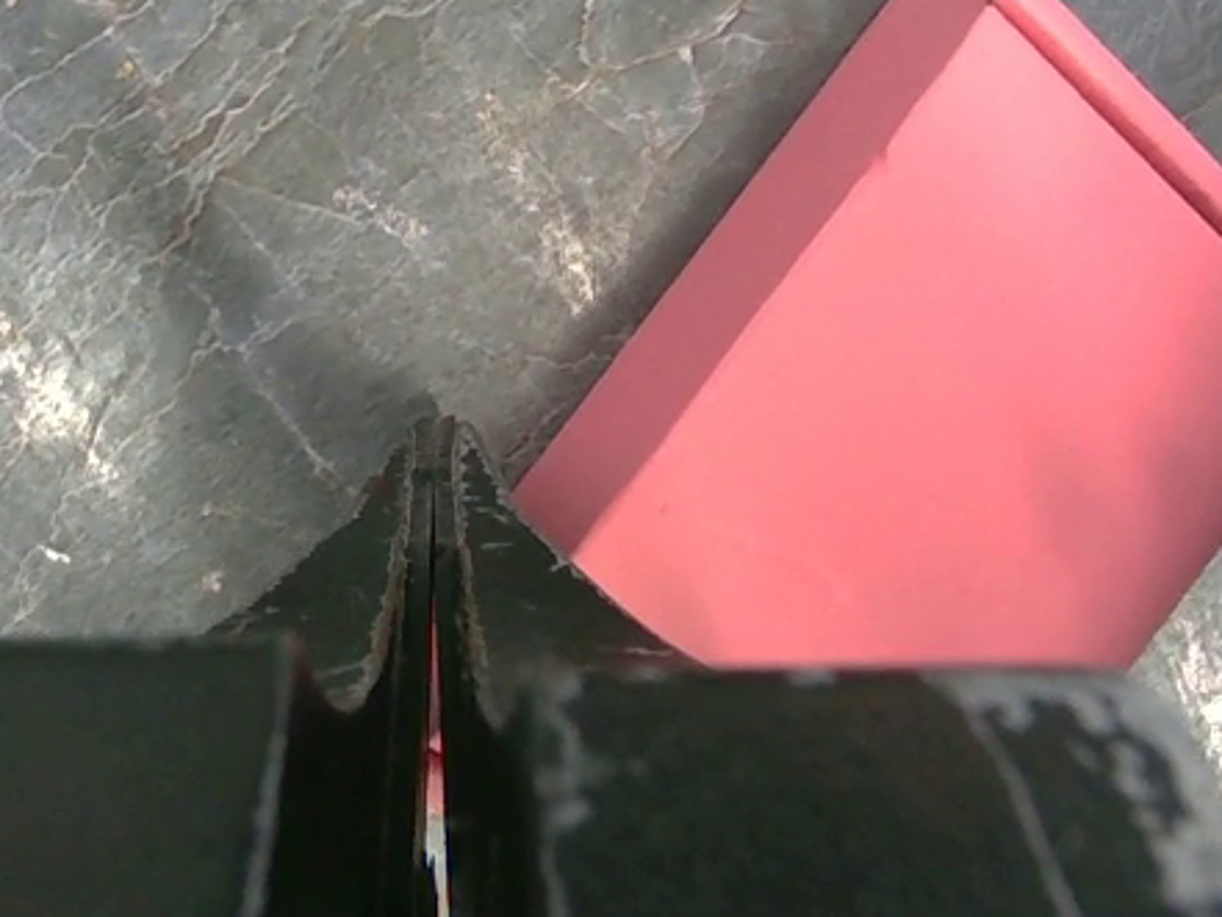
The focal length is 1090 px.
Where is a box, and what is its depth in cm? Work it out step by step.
Location: (979, 369)
Edge pixels: (730, 214), (1198, 572)
Size in pixels = √((1198 − 730)² + (572 − 214)²) = 589 px
True size ≈ 8.5 cm
Distance from the camera = focal length × true size ÷ size in pixels = 1090 × 8.5 ÷ 589 = 15.7 cm
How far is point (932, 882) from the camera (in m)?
0.030
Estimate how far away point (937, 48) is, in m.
0.139
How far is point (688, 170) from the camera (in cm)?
15.6
